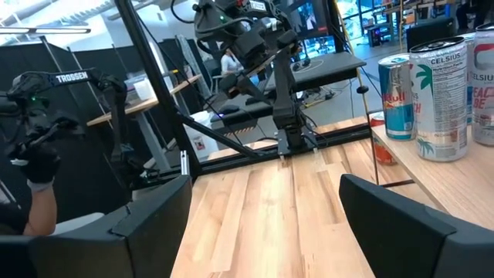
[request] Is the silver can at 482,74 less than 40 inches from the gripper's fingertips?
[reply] Yep
